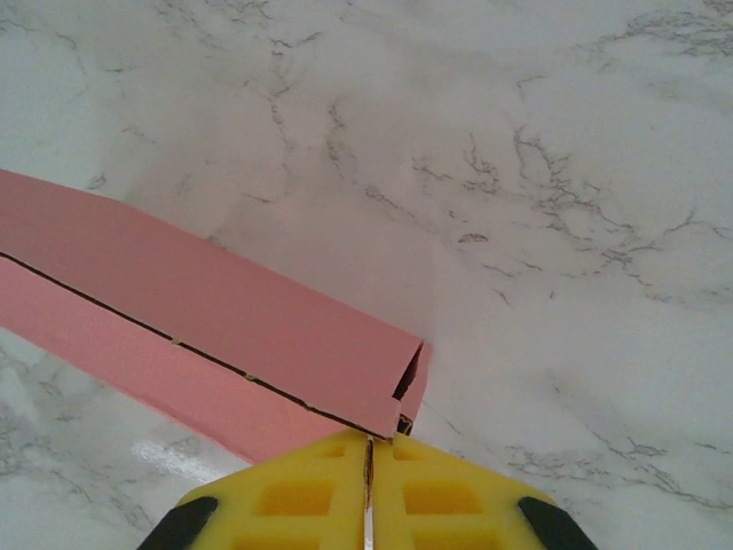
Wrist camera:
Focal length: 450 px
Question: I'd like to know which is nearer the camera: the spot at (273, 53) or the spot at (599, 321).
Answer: the spot at (599, 321)

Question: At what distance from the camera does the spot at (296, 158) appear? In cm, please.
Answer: approx. 25.4 centimeters

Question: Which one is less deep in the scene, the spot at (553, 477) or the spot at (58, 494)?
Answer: the spot at (553, 477)

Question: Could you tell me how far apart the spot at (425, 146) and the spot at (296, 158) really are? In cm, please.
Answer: approx. 7.3 centimeters

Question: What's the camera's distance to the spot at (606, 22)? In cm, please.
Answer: approx. 23.5 centimeters

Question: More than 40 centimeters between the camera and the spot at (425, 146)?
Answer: no

